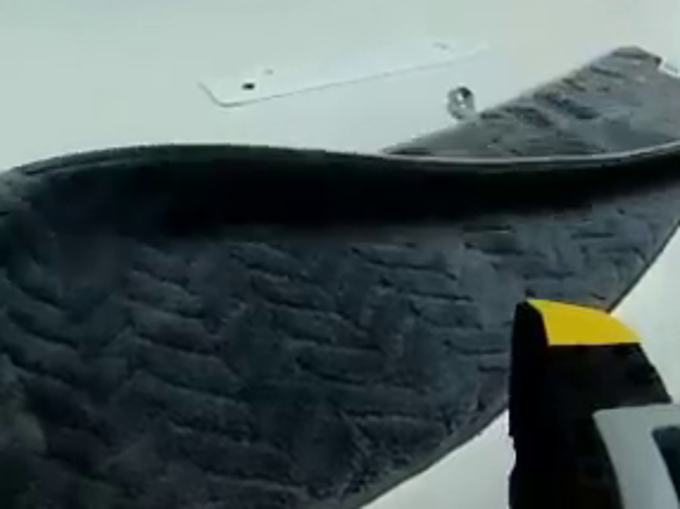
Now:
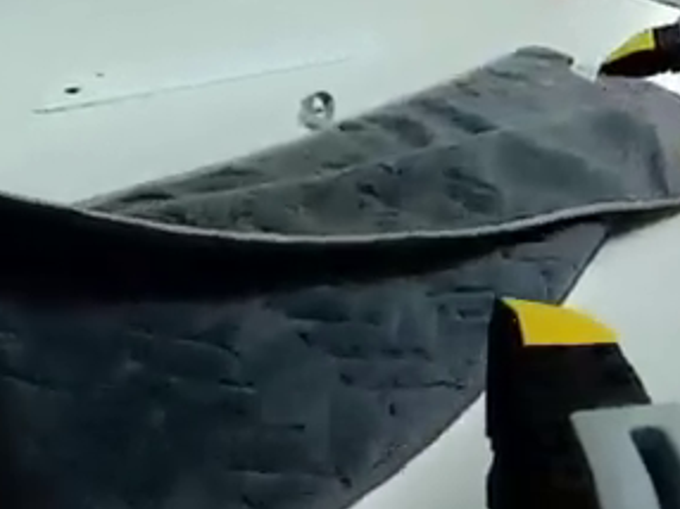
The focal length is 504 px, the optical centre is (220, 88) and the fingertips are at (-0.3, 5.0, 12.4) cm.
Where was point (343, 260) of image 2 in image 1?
[512, 214]
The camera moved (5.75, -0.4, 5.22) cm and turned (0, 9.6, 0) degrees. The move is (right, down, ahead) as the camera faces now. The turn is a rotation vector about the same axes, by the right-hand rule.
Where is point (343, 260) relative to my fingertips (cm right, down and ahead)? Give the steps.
Same point in image 1: (512, 214)
Lens distortion: too large to triangulate
Depth ≈ 17.6 cm
Right of the camera ≈ 4.6 cm
Down from the camera ≈ 6.4 cm
From the fingertips = (right, down, depth) - fingertips = (4.6, 6.4, 17.6) - (-0.3, 5.0, 12.4) = (4.9, 1.4, 5.2) cm
If I closed now, would that point be between the fingertips? no
